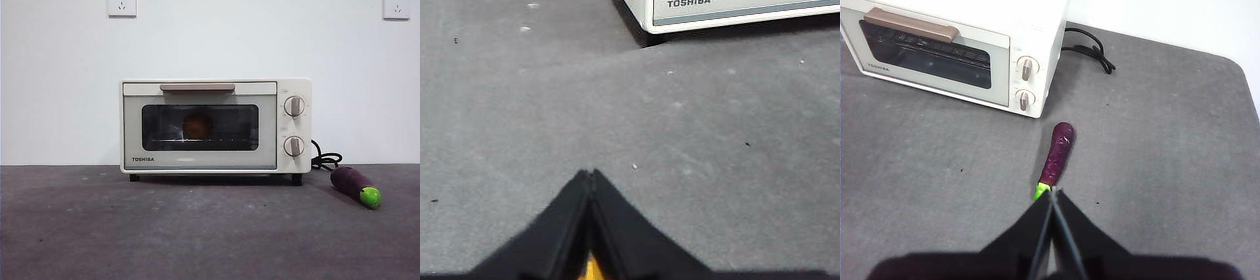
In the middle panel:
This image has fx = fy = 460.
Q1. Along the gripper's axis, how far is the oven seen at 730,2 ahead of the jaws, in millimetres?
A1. About 327 mm.

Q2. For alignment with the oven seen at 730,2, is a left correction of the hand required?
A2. no

